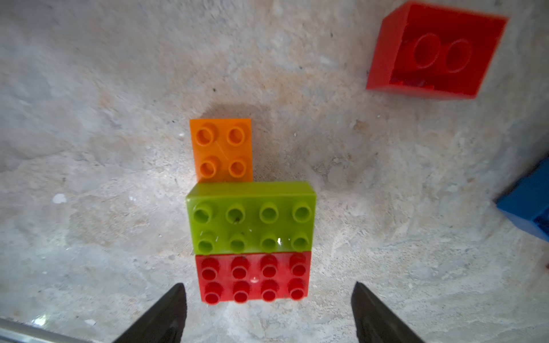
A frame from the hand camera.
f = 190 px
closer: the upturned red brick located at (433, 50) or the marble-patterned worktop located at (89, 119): The upturned red brick.
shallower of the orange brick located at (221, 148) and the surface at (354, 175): The orange brick located at (221, 148).
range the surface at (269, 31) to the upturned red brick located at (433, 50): 0.081 metres.
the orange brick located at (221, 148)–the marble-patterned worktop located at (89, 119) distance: 0.084 metres.
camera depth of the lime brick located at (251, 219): 0.098 metres.
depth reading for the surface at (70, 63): 0.106 metres.
